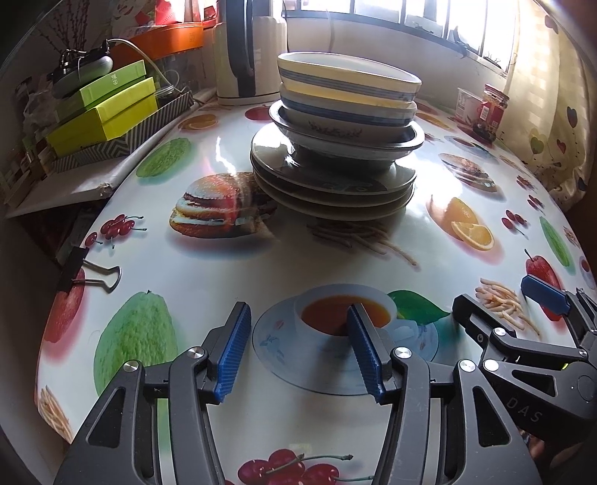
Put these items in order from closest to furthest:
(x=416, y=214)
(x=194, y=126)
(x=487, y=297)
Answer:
(x=487, y=297) < (x=416, y=214) < (x=194, y=126)

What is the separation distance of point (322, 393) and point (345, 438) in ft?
0.10

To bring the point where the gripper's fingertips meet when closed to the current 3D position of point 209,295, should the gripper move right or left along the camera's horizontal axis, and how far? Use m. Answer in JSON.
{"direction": "left", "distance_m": 0.054}

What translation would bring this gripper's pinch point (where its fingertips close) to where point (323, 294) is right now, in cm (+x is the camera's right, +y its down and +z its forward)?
(1.6, -0.8, 0.5)

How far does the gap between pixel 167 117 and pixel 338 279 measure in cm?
42.3

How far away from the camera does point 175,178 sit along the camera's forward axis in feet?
0.69

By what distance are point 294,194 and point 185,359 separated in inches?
4.70

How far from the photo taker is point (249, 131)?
26.8 centimetres

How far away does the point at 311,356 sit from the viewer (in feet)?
0.37

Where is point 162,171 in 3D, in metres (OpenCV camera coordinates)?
(-0.153, -0.090, 0.219)

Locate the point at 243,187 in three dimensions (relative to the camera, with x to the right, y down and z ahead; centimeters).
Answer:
(-4.8, -5.6, 19.5)

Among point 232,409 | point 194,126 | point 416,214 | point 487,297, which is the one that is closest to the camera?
point 232,409

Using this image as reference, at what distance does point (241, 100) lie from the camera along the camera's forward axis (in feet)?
1.12

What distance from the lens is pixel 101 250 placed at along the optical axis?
154mm

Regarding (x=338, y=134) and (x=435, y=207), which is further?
(x=435, y=207)

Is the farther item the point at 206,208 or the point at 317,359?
the point at 206,208

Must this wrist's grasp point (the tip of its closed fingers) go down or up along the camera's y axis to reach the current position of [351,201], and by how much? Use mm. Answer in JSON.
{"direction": "up", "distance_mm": 67}

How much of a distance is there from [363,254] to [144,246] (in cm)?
17.0

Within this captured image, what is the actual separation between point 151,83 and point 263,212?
39.5 centimetres

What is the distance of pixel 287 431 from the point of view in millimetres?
88

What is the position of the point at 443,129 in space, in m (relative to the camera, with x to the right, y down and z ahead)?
(0.282, -0.232, 0.329)

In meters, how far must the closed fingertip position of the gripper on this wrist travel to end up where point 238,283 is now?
0.04

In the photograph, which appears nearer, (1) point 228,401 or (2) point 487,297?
(1) point 228,401

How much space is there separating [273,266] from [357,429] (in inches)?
4.33

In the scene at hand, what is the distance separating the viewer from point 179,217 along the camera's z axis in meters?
0.17

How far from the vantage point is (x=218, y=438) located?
8.3 centimetres

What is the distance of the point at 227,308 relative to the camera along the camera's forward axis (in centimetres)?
13.0
